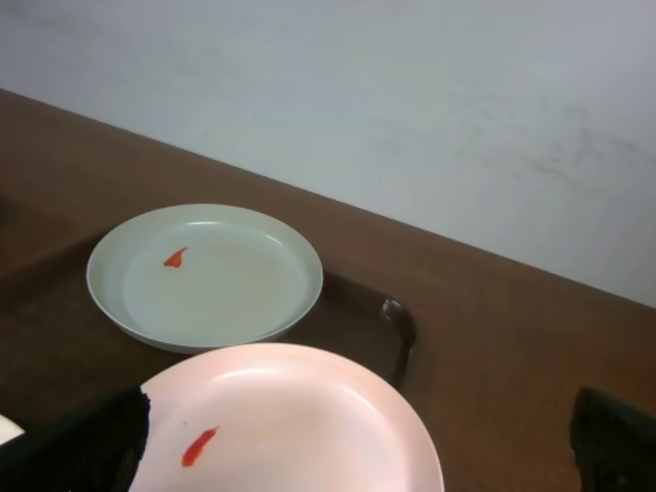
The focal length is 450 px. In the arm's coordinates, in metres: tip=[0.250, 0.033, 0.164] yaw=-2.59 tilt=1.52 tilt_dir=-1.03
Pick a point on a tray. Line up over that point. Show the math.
Tray: at (28, 353)
Going straight down, the gripper lands: below the image
Gap right in the image ~ -0.180 m
Gap up in the image ~ 0.153 m
Image right, in the arm's axes = (cos(yaw), sin(yaw)) = (cos(-2.59), sin(-2.59)) = (-0.852, -0.524)
Image up, in the arm's axes = (-sin(yaw), cos(yaw)) = (0.524, -0.852)
Move = gap right * image right + gap up * image up = -0.180 * (-0.852, -0.524) + 0.153 * (0.524, -0.852) = (0.234, -0.036) m
Goal = tip + move = (0.250, 0.033) + (0.234, -0.036) = (0.484, -0.003) m
Length of the move = sqrt(0.234**2 + (-0.036)**2) = 0.237 m
Lined up already (within 0.02 m)? 0.237 >= 0.02, so no
